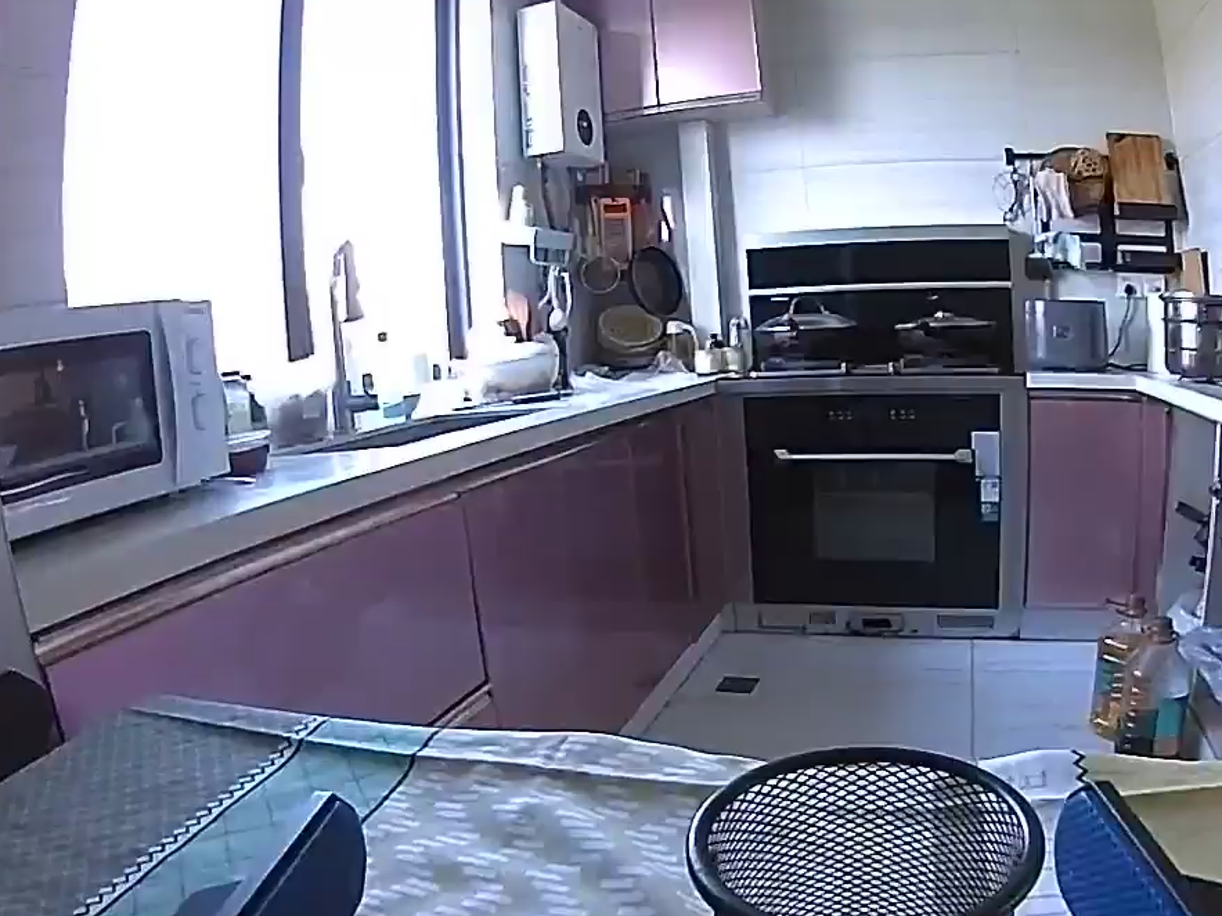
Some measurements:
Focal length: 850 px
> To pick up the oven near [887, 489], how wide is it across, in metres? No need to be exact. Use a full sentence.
For the oven near [887, 489], the width is 0.8 metres.
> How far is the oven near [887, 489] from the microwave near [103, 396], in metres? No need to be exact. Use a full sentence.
The straight-line distance between the oven near [887, 489] and the microwave near [103, 396] is 2.0 metres.
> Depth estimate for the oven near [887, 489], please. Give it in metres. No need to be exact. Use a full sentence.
The z-distance from the camera to the oven near [887, 489] is 2.3 metres.
